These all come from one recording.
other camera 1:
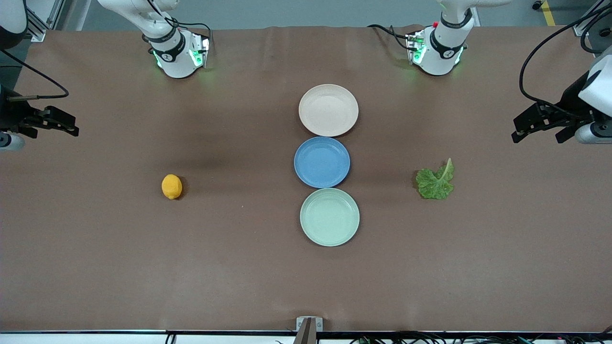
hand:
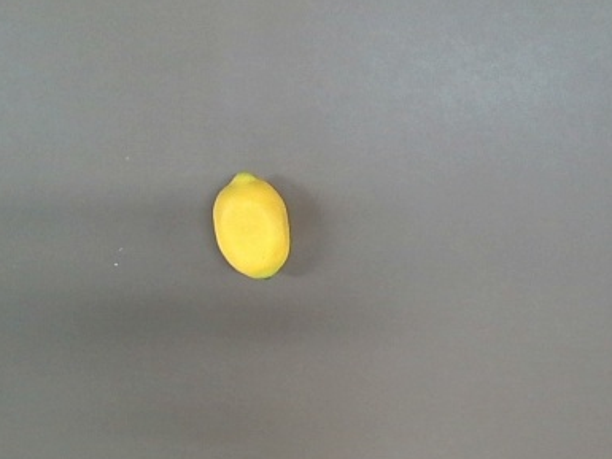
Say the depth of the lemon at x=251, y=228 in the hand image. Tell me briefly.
Depth: 514 mm.
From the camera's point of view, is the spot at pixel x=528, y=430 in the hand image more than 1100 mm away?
no
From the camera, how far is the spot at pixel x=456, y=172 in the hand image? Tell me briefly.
Estimated at 539 mm.
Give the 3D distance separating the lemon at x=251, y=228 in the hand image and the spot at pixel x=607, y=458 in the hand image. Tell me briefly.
I'd say 414 mm.
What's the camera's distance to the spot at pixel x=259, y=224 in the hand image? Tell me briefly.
513 mm or so.
